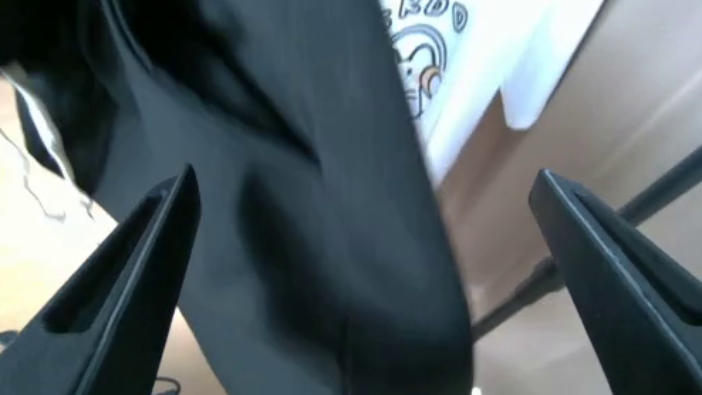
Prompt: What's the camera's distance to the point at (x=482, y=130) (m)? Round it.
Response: 0.76 metres

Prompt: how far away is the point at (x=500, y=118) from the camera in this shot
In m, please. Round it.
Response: 0.73 metres

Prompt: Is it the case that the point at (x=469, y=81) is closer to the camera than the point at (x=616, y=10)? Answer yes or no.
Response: no

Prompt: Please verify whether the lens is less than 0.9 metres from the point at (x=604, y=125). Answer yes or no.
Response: yes

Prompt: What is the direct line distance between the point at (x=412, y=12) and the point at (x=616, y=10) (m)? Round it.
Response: 0.23 metres

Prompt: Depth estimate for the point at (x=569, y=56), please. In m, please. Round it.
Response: 0.60 metres

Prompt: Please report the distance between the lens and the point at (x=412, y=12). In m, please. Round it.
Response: 0.59 metres

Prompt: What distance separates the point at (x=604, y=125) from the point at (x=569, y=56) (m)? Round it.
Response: 0.12 metres

